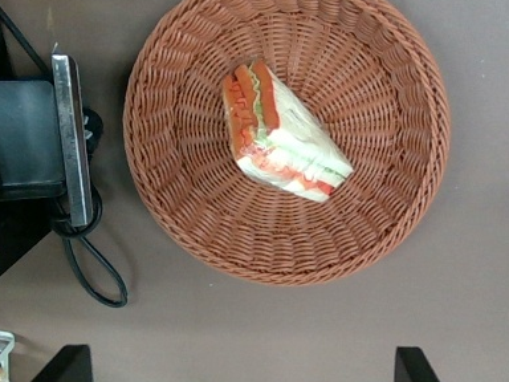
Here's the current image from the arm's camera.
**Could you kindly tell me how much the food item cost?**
Sorry, the photo can't tell.

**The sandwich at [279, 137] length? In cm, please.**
about 14.5 cm

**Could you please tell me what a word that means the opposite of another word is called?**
A word with the opposite meaning is called an antonym.

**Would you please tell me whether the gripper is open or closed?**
The gripper appears to be open, with its two dark fingers set wide apart at the bottom edge.

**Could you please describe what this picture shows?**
A wrapped item that looks like a sandwich lies in a round woven basket on a plain grey surface, with a dark device and a looped black cable at the left.

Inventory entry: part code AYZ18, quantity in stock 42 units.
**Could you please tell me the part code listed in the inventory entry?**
The part code listed is AYZ18.

